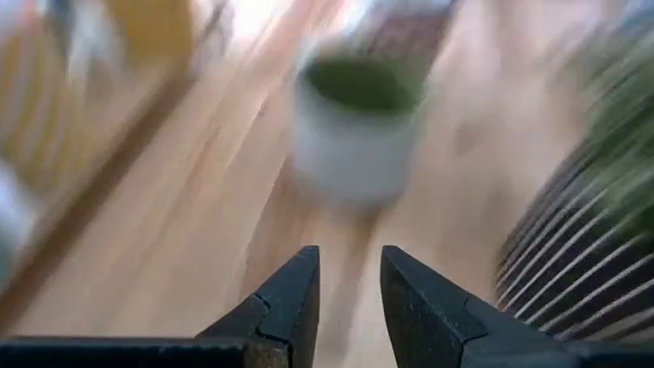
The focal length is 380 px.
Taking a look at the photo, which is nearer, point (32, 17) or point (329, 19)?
point (32, 17)

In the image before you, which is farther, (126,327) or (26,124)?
(126,327)

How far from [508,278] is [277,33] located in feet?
1.20

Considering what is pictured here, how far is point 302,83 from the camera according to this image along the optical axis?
0.907ft

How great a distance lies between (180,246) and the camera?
0.915 ft

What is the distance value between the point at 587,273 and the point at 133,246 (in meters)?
0.28

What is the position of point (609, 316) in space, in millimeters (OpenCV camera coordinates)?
(135, 63, 182)

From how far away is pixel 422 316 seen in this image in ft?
0.25

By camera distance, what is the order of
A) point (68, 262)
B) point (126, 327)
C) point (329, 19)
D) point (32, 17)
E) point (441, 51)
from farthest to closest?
point (329, 19) > point (441, 51) > point (68, 262) > point (126, 327) > point (32, 17)

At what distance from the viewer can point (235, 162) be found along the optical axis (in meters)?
0.33

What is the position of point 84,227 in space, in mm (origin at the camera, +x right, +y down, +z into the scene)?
(-184, 33, 285)

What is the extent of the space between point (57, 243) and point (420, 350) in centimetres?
29.3

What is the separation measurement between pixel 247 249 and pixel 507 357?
0.805ft

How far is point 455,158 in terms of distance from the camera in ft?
1.14

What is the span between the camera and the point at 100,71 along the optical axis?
1.084ft

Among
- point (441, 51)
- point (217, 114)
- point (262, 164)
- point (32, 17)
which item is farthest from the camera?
point (441, 51)

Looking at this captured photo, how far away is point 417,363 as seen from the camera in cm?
7.8

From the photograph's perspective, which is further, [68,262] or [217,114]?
[217,114]

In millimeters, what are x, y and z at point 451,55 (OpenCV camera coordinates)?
(144, -148, 450)

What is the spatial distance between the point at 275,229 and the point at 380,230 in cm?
8.1

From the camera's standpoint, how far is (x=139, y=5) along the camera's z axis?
0.983ft

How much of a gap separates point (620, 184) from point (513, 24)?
40.9cm

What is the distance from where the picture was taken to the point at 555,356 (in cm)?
4.1
